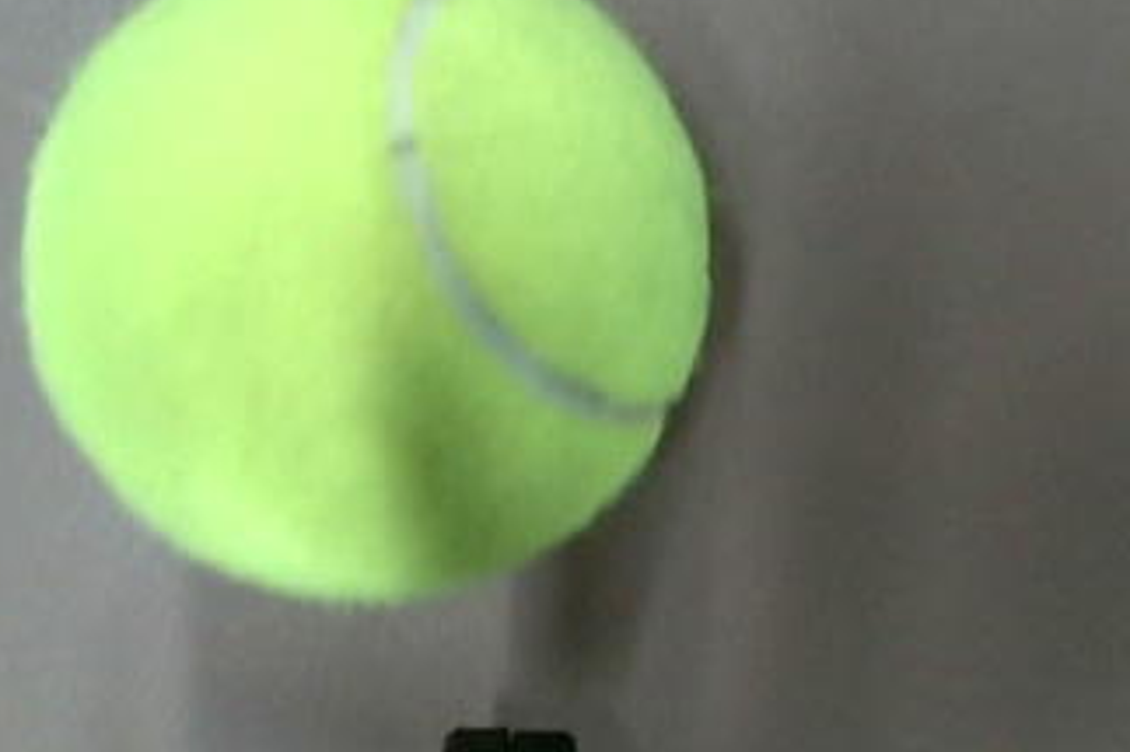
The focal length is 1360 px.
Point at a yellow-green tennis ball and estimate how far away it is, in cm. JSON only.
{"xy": [365, 281], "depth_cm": 11.9}
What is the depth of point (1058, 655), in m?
0.176
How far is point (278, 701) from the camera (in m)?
0.175
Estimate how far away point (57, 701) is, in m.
0.174
